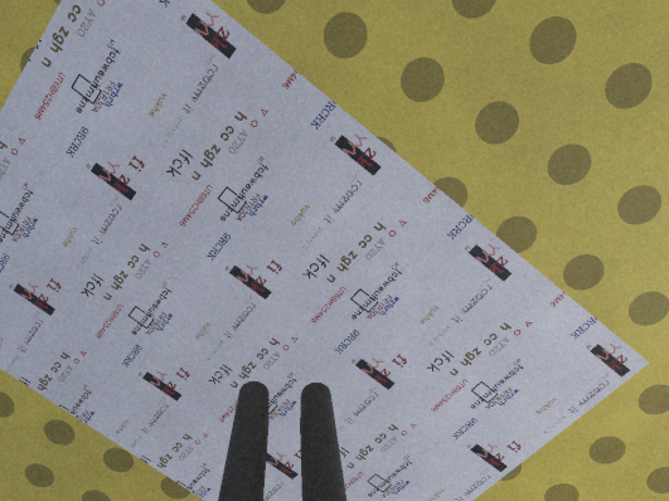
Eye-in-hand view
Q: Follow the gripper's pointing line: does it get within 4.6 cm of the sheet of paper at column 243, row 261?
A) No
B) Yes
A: B) Yes
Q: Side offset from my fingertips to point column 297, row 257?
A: 0.5 cm right
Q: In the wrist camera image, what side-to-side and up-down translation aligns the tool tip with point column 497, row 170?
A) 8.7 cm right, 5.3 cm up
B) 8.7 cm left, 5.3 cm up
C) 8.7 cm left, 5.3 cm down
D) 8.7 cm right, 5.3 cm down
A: A) 8.7 cm right, 5.3 cm up
